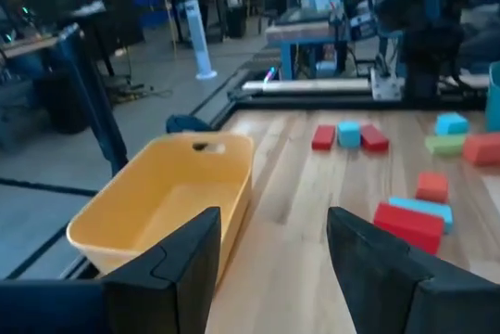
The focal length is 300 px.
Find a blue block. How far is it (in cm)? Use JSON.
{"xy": [347, 128], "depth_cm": 47.2}
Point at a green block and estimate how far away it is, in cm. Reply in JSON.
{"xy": [444, 145], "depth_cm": 42.0}
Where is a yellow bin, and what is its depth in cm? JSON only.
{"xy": [183, 176], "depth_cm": 43.3}
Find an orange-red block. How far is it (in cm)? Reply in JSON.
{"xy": [416, 226], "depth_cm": 28.3}
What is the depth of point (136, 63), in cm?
504.8
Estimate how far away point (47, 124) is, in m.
3.31
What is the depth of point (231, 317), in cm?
26.6
